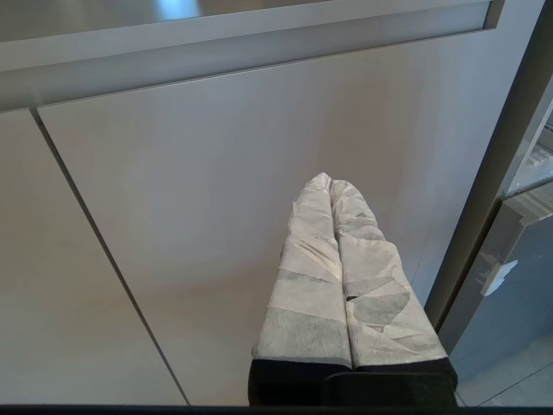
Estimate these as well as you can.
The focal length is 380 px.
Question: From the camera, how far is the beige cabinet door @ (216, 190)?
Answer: 39 centimeters

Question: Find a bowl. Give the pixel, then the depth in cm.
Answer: Not visible

